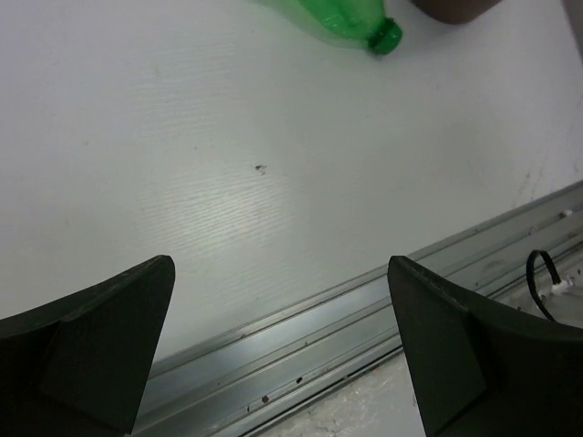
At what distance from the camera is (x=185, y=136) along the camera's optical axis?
10.92 inches

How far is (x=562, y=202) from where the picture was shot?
0.45 meters

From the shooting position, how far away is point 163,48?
0.28m

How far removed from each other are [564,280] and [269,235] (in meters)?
0.36

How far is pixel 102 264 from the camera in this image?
241 millimetres

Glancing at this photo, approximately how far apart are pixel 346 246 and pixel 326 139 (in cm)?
9.8

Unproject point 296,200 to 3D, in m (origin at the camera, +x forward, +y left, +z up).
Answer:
(0.305, -0.004, 0.016)

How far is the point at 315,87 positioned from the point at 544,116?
1.094 feet

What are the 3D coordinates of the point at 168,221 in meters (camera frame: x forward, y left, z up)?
(0.263, 0.090, -0.002)

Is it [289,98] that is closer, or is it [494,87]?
[289,98]

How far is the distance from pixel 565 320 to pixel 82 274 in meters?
0.45

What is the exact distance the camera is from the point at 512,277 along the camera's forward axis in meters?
0.39

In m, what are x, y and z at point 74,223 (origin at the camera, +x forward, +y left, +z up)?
(0.239, 0.145, -0.004)

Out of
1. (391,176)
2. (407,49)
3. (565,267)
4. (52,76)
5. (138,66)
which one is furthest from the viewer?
(565,267)

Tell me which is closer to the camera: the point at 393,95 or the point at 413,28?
the point at 393,95

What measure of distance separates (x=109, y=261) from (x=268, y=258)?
4.50 inches

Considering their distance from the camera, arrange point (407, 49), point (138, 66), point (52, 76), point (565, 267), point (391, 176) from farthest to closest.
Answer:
point (565, 267) → point (407, 49) → point (391, 176) → point (138, 66) → point (52, 76)

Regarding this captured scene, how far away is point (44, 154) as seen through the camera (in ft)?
0.78

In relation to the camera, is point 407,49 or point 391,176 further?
point 407,49

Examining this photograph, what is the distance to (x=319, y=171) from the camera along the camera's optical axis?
0.32m

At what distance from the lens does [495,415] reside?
0.07 m

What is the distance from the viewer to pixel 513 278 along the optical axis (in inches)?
15.45

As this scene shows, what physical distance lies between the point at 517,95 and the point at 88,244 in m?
0.50
